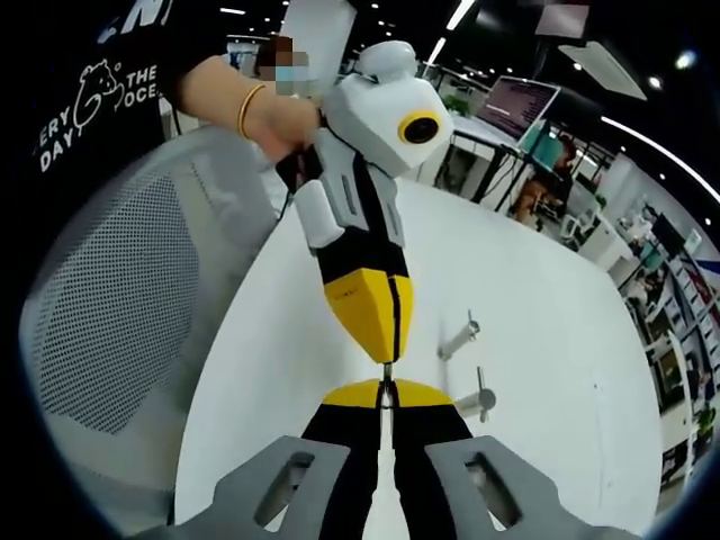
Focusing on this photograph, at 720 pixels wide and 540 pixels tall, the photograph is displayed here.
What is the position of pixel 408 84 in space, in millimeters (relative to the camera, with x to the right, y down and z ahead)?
(18, -103, 99)

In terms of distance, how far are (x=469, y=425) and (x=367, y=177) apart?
0.247m

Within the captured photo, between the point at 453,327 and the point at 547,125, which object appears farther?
the point at 547,125

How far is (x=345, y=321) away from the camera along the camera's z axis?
4.37 inches

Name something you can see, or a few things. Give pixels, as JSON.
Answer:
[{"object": "thin silver cotter pin", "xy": [387, 375]}]

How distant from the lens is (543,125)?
1.137 metres

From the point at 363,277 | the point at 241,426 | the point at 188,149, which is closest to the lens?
the point at 363,277

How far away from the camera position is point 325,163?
107 mm

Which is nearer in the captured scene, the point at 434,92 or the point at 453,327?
the point at 434,92

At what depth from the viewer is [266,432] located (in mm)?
151

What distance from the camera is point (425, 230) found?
0.406 m

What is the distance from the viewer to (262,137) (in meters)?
0.156

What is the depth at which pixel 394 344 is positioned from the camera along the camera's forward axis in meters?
0.120

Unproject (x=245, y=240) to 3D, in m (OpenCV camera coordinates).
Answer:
(-0.176, -0.047, 0.289)

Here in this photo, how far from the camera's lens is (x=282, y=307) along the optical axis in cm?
23.6

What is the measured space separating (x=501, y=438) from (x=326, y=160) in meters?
0.297

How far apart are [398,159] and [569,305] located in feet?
1.636

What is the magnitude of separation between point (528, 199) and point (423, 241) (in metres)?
2.059
